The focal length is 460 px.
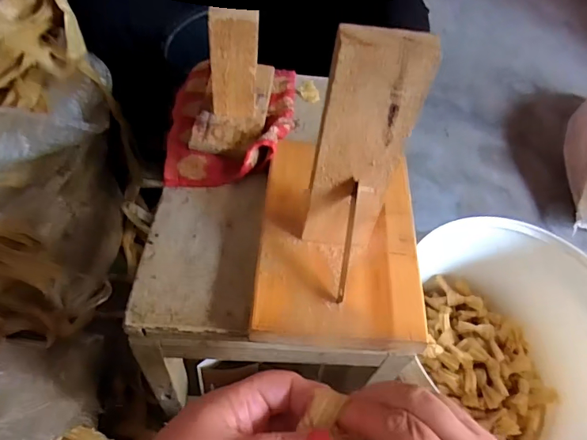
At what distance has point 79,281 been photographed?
2.507 ft

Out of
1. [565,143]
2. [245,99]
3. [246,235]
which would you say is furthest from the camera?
[565,143]

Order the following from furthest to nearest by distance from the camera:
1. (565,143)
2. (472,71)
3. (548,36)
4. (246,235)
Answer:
(548,36) > (472,71) > (565,143) > (246,235)

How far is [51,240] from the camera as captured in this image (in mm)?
710

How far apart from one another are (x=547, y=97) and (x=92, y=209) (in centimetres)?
130.9

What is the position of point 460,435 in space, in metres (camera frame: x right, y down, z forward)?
(0.083, 0.108, 0.229)

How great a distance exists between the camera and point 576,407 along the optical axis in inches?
23.82

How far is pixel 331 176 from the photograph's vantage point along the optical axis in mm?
334

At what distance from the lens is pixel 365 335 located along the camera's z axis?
1.169ft

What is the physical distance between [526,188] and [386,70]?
106.9cm

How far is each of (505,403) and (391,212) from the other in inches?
15.14

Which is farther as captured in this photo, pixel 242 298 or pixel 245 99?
pixel 245 99

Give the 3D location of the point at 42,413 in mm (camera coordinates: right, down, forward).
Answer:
(-268, 207, 489)

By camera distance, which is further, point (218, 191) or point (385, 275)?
point (218, 191)

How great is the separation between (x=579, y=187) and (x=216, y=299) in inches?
42.09

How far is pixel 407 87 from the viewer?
27.1 cm

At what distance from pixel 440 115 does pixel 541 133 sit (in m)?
0.284

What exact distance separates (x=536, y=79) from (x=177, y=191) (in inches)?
57.29

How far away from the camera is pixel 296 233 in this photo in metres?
0.406

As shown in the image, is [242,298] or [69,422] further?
[69,422]

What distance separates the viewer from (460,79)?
142.9 centimetres

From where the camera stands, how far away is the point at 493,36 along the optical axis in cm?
159.9

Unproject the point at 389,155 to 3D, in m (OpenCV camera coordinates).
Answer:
(0.066, -0.045, 0.316)
